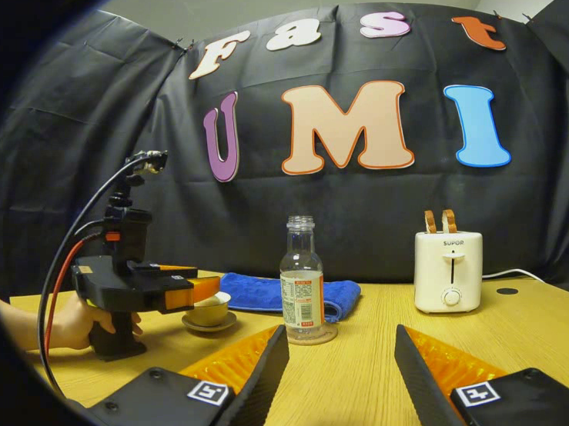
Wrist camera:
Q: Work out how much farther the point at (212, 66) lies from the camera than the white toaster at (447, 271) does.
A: 23.1 inches
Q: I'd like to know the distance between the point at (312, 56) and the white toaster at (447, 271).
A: 34.3 inches
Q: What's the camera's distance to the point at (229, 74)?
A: 34.1 inches
